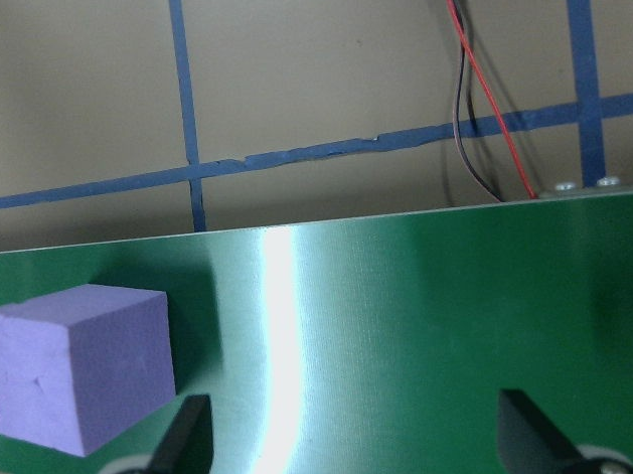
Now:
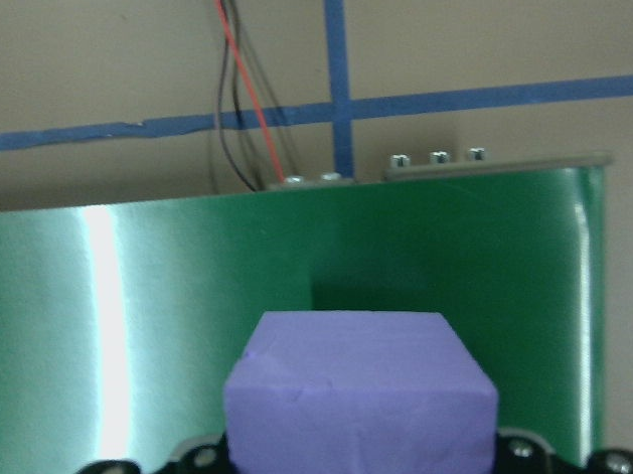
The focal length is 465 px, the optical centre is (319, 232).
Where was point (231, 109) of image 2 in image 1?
[466, 117]
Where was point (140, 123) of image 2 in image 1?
[375, 138]
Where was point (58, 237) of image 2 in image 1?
[333, 246]
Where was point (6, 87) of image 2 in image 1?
[257, 115]
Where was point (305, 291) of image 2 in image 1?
[584, 301]
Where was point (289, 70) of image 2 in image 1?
[528, 74]
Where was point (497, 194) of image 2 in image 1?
out of view
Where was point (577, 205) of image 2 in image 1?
out of view
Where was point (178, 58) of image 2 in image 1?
[412, 74]
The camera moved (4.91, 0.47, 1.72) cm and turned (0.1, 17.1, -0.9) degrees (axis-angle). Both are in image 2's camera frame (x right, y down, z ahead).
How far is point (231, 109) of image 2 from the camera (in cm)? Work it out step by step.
Match in image 1: (466, 117)
Lens distortion: small
With the camera's turn undone = (466, 117) rotated by (-0.1, -17.1, 0.9) degrees = (324, 124)
Disparity in x = 324 - 231 = 93 px
Pixels from centre = 324 - 319 = 5 px
Depth = (focal length · move right - pixels from centre · move ahead) / disparity = (465 · 4.91 - 5 · 1.72) / 93 = (2283.15 - 8.6) / 93 = 2274.55 / 93 = 24.5 cm
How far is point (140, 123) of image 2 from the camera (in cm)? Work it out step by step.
Match in image 1: (375, 138)
Lens distortion: small
With the camera's turn undone = (375, 138) rotated by (-0.1, -17.1, 0.9) degrees = (237, 138)
Disparity in x = 237 - 140 = 97 px
Pixels from centre = 237 - 319 = -82 px
Depth = (focal length · move right - pixels from centre · move ahead) / disparity = (465 · 4.91 - (-82) · 1.72) / 97 = (2283.15 - (-141.04)) / 97 = 2424.19 / 97 = 25.0 cm
